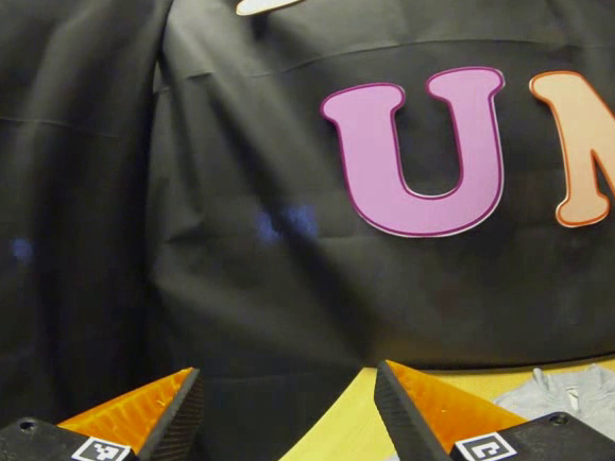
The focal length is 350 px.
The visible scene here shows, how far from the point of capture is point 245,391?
67.3 cm

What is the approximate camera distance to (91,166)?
49.5 centimetres

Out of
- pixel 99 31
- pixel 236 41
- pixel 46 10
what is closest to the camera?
pixel 46 10

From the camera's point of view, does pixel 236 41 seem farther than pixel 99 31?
Yes

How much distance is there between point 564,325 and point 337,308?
0.459 meters

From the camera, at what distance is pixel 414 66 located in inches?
21.14

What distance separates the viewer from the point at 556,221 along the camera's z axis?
482 mm

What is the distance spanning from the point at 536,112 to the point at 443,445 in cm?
61.6

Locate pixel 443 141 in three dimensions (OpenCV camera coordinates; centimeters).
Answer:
(23.9, -17.3, 54.1)

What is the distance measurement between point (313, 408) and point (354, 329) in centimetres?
23.1

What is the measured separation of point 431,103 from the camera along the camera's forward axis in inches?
21.15

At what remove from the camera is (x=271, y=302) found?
2.208ft

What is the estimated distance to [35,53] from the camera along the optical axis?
345 mm

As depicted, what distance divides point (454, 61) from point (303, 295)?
1.934 feet

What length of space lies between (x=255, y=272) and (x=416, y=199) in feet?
1.145

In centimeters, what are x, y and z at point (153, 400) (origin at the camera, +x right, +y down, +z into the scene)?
(-5.7, 7.4, 10.4)

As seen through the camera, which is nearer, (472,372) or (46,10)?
(46,10)

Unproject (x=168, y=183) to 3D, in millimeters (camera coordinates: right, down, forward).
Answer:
(-290, -111, 661)

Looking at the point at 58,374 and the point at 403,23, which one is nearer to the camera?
the point at 58,374

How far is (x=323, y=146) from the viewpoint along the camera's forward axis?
61.6 centimetres

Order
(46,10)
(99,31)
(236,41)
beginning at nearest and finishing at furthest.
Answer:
1. (46,10)
2. (99,31)
3. (236,41)

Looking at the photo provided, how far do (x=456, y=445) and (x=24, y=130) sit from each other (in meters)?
0.593

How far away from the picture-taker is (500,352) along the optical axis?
55.5cm
